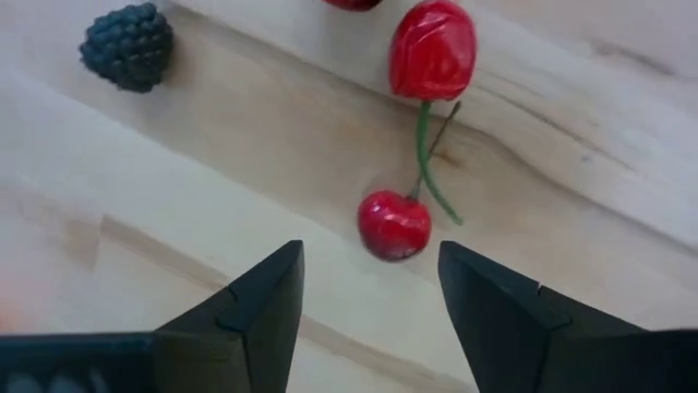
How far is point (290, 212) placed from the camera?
13.6 cm

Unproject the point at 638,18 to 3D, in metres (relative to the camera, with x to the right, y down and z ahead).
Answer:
(0.079, -0.048, 0.095)

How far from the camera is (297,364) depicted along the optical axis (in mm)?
168

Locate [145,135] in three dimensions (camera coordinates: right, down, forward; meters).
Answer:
(-0.077, -0.023, 0.134)

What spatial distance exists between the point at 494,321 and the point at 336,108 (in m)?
0.078

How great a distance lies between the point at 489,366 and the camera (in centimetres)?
7.9

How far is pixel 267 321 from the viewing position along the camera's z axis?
0.068m

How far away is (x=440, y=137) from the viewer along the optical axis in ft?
0.375

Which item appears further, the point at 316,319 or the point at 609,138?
the point at 316,319

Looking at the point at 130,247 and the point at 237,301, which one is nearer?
the point at 237,301

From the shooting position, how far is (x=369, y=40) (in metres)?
0.108

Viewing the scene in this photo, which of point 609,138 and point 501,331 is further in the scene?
point 609,138

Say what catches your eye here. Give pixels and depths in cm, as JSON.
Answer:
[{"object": "stemmed cherry", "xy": [395, 223], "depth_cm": 11.1}]

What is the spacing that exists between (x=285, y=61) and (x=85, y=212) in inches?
4.50

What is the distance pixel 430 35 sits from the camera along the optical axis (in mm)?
86

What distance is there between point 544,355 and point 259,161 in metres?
0.104

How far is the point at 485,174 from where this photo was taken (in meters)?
0.117
